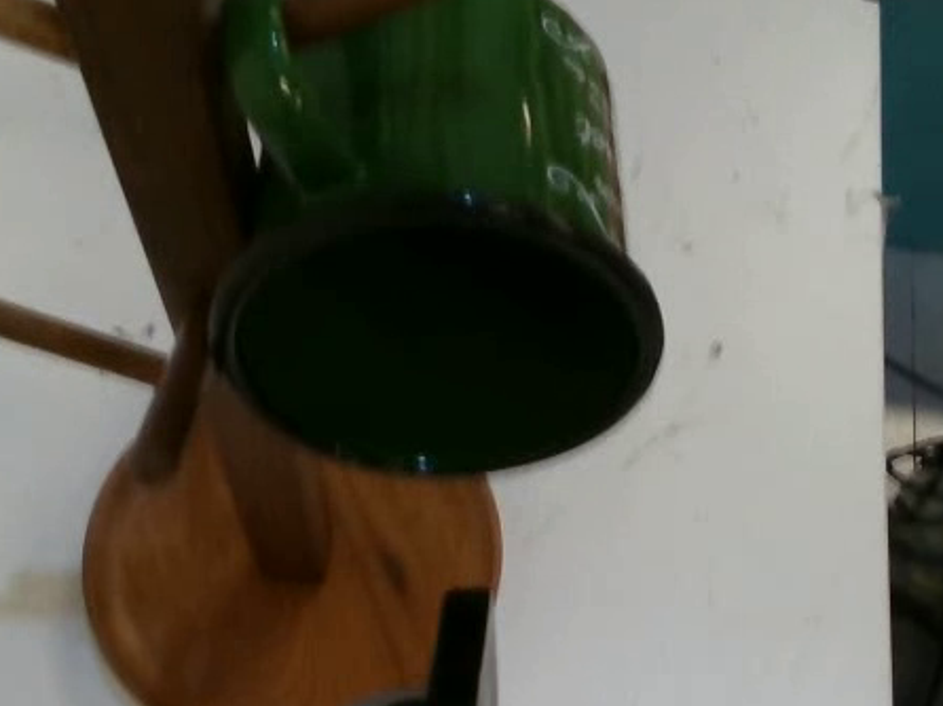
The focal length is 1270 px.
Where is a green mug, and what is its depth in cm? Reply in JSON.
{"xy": [438, 309], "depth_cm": 29.1}
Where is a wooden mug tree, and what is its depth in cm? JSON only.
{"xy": [265, 578], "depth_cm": 46.1}
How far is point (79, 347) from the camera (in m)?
0.33
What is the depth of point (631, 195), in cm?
55.8
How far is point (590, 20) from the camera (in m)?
0.60
